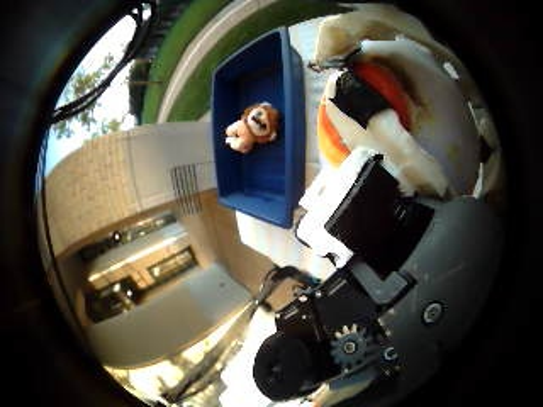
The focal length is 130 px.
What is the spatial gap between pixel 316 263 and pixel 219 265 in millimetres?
4273

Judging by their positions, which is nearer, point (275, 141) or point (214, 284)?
point (275, 141)

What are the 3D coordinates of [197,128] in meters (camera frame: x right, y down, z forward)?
(-0.808, -0.800, 1.180)

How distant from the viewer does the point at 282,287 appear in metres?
1.836

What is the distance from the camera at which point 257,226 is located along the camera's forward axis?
17.31 inches

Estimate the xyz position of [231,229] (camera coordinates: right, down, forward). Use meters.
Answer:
(-0.716, 0.544, 2.262)

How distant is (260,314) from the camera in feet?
7.490

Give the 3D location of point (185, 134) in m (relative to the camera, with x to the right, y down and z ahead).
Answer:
(-0.892, -0.688, 1.098)

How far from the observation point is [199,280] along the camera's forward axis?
3.341m

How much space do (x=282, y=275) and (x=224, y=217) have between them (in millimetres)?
2135

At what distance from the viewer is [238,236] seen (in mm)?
2173

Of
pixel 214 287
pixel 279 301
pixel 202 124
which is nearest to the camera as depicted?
pixel 202 124

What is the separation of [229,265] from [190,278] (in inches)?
74.14

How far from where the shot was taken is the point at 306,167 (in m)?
0.270

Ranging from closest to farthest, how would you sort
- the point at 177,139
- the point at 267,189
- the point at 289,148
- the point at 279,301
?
1. the point at 289,148
2. the point at 267,189
3. the point at 177,139
4. the point at 279,301

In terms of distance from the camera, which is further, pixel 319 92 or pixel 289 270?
pixel 289 270

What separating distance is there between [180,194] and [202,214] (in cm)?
220.9

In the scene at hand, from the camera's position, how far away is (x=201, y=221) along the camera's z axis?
3378mm

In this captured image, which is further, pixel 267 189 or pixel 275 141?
pixel 267 189

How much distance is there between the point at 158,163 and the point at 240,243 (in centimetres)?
177.3

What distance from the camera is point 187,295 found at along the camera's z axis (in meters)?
2.742

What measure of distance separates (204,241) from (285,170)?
4.529m

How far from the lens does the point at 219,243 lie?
2951mm
